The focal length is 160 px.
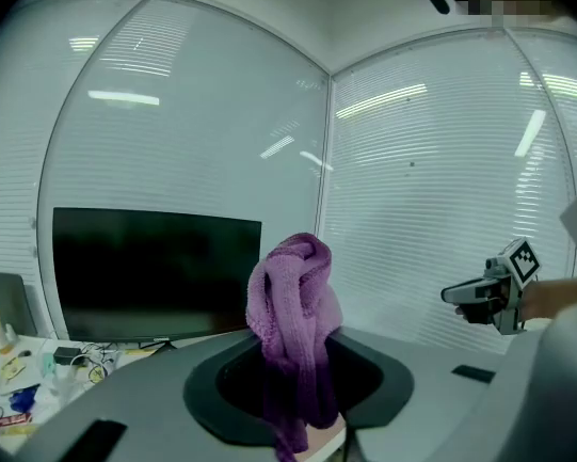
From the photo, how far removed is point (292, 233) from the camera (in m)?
0.817

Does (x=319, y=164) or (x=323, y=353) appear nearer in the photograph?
(x=323, y=353)

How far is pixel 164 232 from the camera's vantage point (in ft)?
1.134

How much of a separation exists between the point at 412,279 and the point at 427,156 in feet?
1.675

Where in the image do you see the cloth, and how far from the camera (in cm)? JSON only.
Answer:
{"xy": [293, 304], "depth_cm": 7.3}

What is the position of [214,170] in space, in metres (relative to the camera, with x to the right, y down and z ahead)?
(-0.277, -0.232, 0.573)

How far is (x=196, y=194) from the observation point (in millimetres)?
541

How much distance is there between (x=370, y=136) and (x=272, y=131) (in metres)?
0.495

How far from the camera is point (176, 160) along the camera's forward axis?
0.488 metres

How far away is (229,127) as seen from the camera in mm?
590

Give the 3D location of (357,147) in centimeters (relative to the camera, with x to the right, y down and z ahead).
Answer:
(36.5, -45.6, 78.3)

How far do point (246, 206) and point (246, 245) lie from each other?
0.827 ft

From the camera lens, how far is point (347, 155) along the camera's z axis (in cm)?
83.8

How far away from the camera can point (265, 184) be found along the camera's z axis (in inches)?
27.85

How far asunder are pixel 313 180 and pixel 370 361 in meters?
0.913

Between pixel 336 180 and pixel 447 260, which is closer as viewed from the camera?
pixel 447 260

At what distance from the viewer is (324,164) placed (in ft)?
3.070

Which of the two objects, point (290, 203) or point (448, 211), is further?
point (290, 203)
